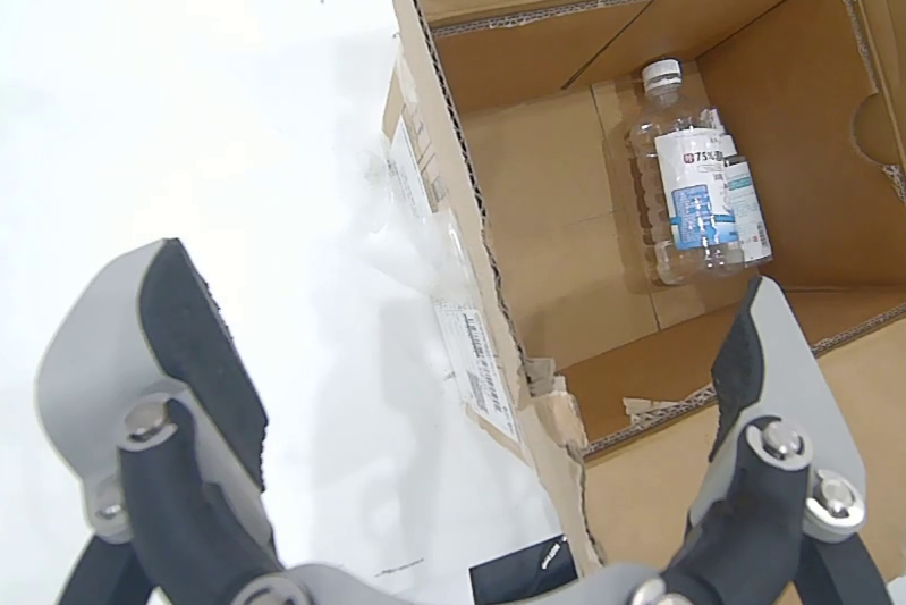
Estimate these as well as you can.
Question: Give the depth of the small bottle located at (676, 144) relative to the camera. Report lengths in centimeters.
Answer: roughly 42.0 cm

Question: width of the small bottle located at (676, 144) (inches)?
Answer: roughly 2.5 in

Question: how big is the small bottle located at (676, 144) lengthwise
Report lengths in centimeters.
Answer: roughly 17.7 cm

